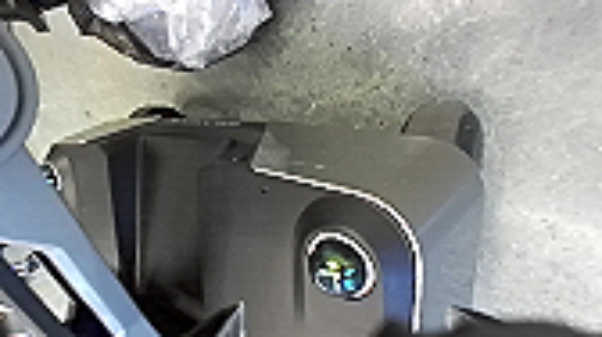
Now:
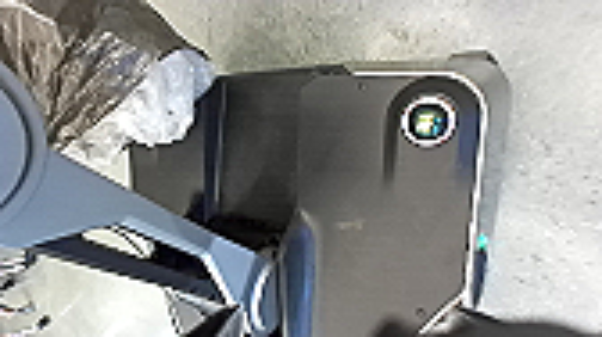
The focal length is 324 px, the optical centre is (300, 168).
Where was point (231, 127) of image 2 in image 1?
[149, 192]
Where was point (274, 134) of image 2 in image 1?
[189, 212]
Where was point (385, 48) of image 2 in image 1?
[345, 82]
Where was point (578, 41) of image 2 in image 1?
[598, 90]
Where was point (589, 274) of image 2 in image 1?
out of view
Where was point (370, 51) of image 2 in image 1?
[328, 85]
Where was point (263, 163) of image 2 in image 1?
[181, 244]
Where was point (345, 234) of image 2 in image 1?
out of view
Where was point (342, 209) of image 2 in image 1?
out of view
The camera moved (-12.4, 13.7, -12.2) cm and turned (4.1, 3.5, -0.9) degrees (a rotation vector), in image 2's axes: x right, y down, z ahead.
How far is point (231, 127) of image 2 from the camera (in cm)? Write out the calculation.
Match in image 1: (149, 192)
Lens distortion: small
Without the rotation = (149, 192) rotated by (-4.1, -3.5, 0.9) degrees = (122, 214)
Shift in x = 122 - 231 = -109 px
Pixels from centre = 122 - 300 = -178 px
Depth = (focal length · move right - pixels from centre · move ahead) / shift = (324 · (-12.4) - (-178) · (-12.2)) / (-109) = (-4017.6 - 2171.6) / (-109) = -6189.2 / (-109) = 56.8 cm
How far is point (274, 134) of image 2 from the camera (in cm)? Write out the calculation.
Match in image 1: (189, 212)
Lens distortion: small
Without the rotation = (189, 212) rotated by (-4.1, -3.5, 0.9) degrees = (164, 235)
Shift in x = 164 - 274 = -110 px
Pixels from centre = 164 - 300 = -136 px
Depth = (focal length · move right - pixels from centre · move ahead) / shift = (324 · (-12.4) - (-136) · (-12.2)) / (-110) = (-4017.6 - 1659.2) / (-110) = -5676.8 / (-110) = 51.6 cm
